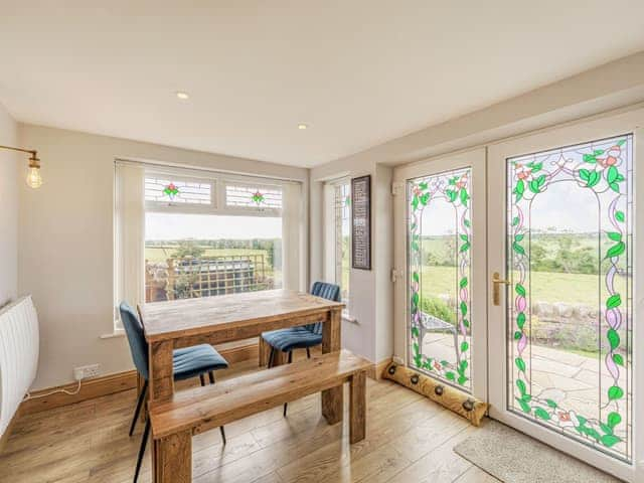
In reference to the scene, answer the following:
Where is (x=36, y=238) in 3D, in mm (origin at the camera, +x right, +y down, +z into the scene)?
(-2303, -20, 2330)

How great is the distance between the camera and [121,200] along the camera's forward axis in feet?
8.98

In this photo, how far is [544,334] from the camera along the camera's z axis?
197cm

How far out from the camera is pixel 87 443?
1982 mm

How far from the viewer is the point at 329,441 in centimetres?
200

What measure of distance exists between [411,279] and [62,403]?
3.23 m

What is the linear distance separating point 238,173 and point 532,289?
300 centimetres

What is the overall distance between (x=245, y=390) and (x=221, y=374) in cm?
148

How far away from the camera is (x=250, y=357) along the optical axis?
336cm

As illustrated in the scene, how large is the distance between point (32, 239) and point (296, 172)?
8.57 feet

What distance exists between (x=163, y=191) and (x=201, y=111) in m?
1.29

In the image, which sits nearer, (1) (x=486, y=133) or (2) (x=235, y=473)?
(2) (x=235, y=473)

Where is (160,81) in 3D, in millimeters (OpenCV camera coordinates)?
(-929, -923, 1660)

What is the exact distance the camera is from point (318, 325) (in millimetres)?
2725

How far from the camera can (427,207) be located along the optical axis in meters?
2.68

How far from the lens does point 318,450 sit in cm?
191

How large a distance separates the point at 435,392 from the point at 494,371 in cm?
53

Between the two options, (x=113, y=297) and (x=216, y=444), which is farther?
(x=113, y=297)

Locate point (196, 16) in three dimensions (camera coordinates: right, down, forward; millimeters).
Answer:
(-513, -922, 1183)

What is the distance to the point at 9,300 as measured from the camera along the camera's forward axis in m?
2.06

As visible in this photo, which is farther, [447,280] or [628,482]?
[447,280]
